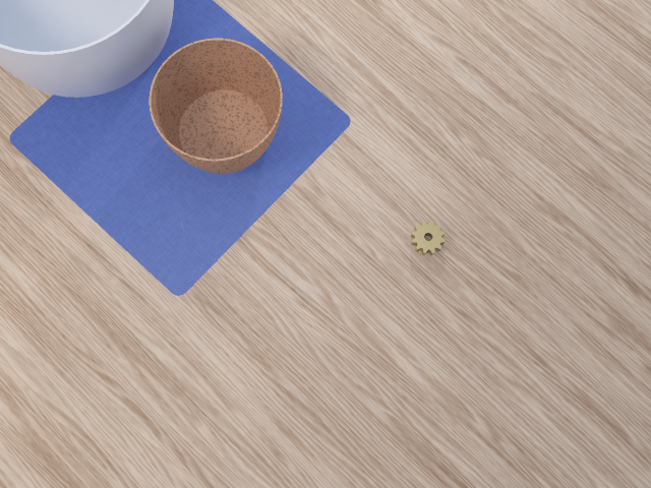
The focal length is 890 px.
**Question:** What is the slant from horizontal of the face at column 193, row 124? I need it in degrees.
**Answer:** Approximately 0°.

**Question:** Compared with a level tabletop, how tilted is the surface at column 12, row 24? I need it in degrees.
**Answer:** Approximately 0°.

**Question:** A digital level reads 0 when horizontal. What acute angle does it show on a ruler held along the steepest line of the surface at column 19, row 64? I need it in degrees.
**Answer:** Approximately 88°.

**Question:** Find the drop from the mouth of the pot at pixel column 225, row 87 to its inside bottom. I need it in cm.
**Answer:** Approximately 9.2 cm.

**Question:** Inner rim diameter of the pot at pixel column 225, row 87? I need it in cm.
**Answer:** Approximately 14.1 cm.

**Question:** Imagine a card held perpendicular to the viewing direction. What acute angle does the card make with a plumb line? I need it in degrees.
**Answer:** Approximately 75°.

